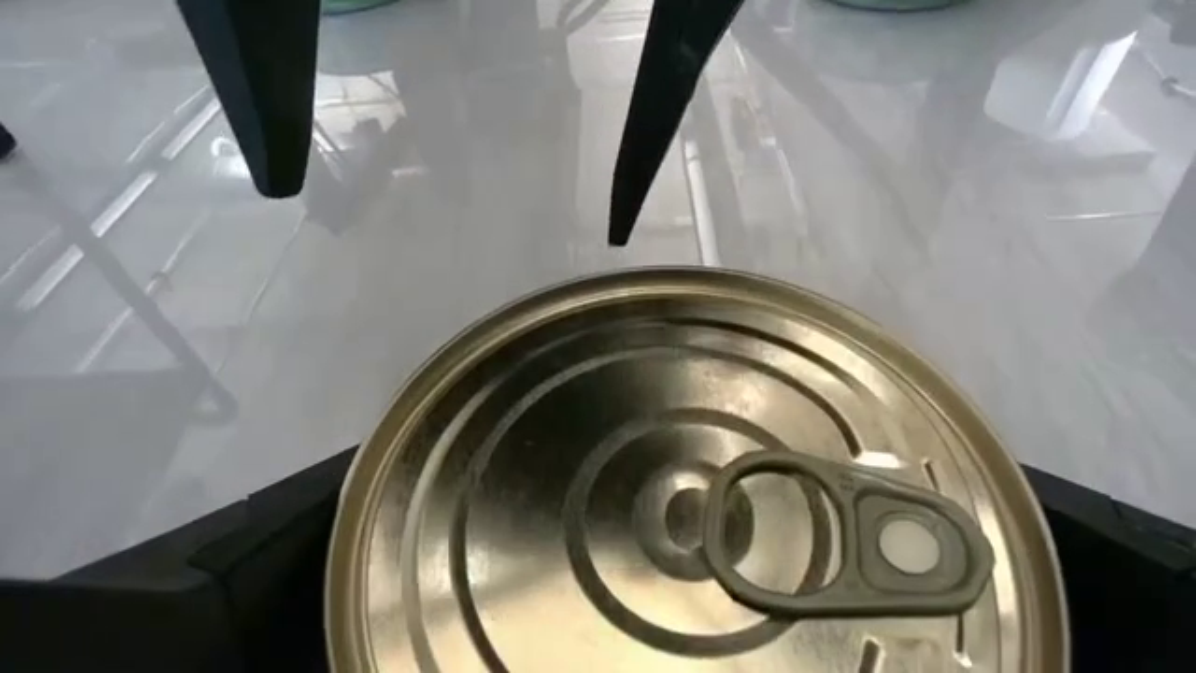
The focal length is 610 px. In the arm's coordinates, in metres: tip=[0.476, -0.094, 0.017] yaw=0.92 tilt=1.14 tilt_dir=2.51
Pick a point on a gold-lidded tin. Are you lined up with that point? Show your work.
Gold-lidded tin: pixel (683, 488)
Spot straight below the gripper: (659, 449)
Offset right in the picture ≈ 0.001 m
Offset up in the picture ≈ -0.024 m
Picture right, in the arm's axes = (cos(yaw), sin(yaw)) = (cos(0.92), sin(0.92)) = (0.606, 0.796)
Picture up, in the arm's axes = (-sin(yaw), cos(yaw)) = (-0.796, 0.606)
Move = offset right * picture right + offset up * picture up = 0.001 * (0.606, 0.796) + (-0.024) * (-0.796, 0.606) = (0.020, -0.014) m
Target = tip + move = (0.476, -0.094) + (0.020, -0.014) = (0.496, -0.108) m
Distance to move = sqrt(0.020^2 + (-0.014)^2) = 0.024 m
Lined up (within 0.02 m)? 0.024 >= 0.02, so no
